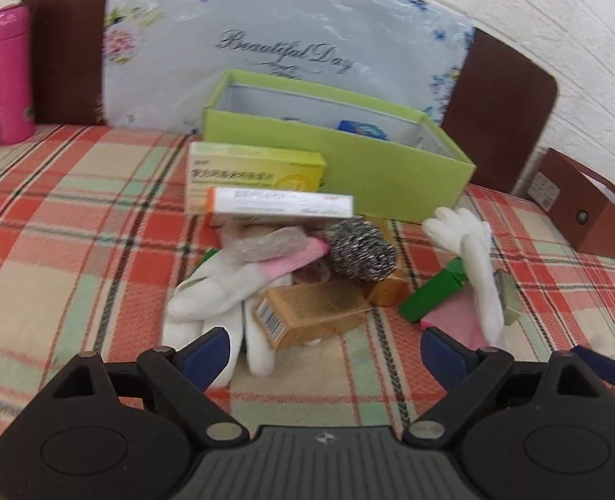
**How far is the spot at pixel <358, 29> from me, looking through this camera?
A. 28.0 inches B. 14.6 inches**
B.

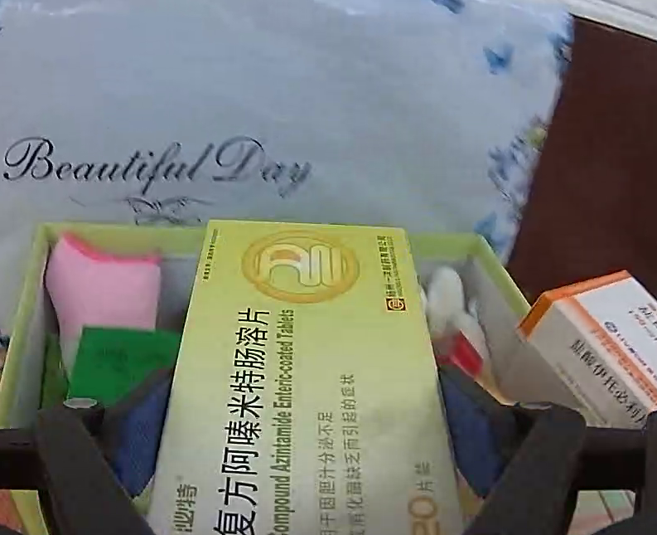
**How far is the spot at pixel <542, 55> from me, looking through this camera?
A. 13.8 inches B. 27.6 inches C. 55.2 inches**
A.

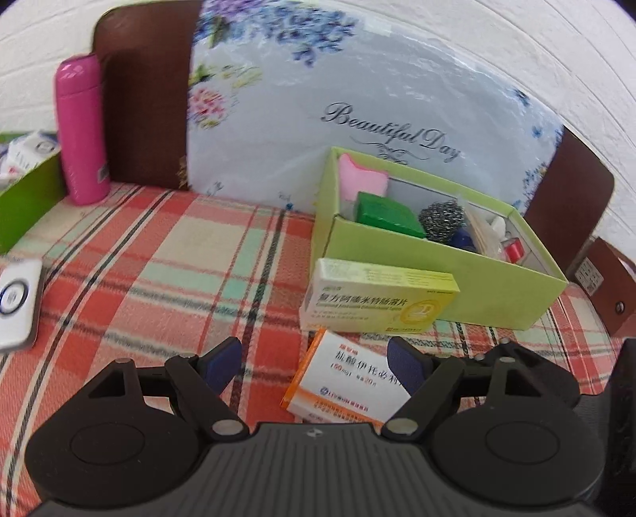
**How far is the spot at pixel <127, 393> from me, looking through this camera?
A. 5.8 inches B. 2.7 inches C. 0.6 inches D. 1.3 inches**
B.

